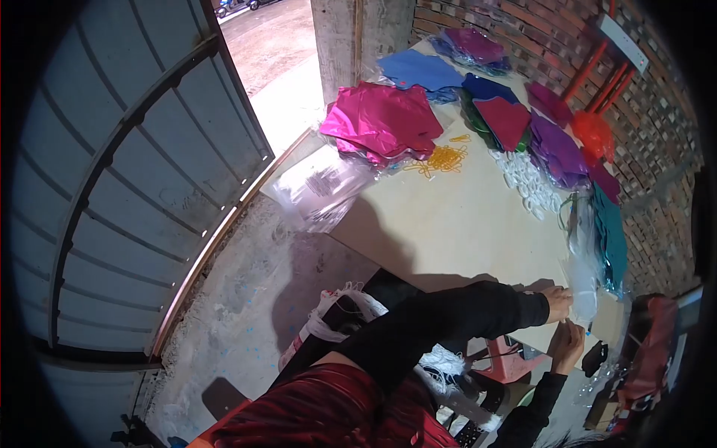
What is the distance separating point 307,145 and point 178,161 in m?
0.848

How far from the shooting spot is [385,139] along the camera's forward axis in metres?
0.438

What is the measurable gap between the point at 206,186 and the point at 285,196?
968 mm

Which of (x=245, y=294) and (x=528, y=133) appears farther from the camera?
(x=245, y=294)

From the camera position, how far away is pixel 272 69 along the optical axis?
2.606 meters

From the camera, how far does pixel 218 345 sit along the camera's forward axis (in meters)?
1.031

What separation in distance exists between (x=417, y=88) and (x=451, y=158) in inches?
8.67

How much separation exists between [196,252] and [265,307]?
58.4cm

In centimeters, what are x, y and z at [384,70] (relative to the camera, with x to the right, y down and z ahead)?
(6.0, -44.0, 55.4)

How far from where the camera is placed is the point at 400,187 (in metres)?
0.437

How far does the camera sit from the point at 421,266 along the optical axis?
0.379m

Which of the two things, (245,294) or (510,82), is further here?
(245,294)

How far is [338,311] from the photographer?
0.497m

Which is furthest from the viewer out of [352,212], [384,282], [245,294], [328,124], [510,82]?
[245,294]

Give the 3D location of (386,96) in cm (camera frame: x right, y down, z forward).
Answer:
(5.7, -31.4, 51.0)

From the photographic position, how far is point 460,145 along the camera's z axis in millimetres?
481

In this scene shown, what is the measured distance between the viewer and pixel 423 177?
1.457 feet

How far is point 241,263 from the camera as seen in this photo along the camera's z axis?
3.992 feet

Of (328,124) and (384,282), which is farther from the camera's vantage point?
(384,282)

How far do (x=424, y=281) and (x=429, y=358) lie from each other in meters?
0.253

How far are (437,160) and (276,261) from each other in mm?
1055

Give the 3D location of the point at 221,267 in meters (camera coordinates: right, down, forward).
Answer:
(-0.885, 0.278, 1.209)

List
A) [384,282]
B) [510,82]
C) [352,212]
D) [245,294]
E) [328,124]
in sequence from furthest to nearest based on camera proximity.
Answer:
[245,294] > [510,82] > [384,282] > [328,124] > [352,212]
